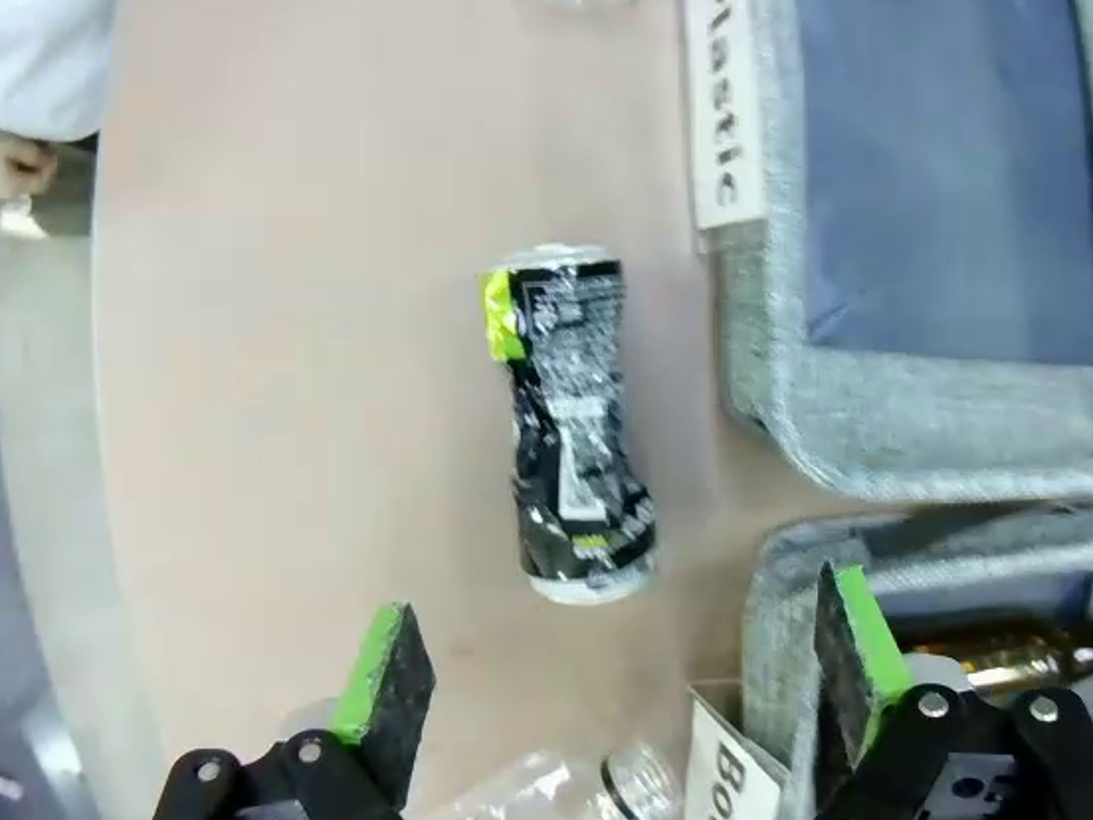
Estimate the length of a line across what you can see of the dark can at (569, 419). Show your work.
Actual size ≈ 13.3 cm
Edge pixels: (546, 245), (594, 603)
Size in the image = √((594 − 546)² + (603 − 245)²) = 361 px
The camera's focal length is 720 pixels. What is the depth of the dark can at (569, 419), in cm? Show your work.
Depth = focal length × actual size / size in the image = 720 × 13.3 / 361 = 26.5 cm
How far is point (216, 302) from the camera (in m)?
0.306
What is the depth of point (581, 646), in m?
0.321
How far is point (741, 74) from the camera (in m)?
0.225
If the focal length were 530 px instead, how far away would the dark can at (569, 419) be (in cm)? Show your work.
Depth = focal length × actual size / size in the image = 530 × 13.3 / 361 = 19.5 cm
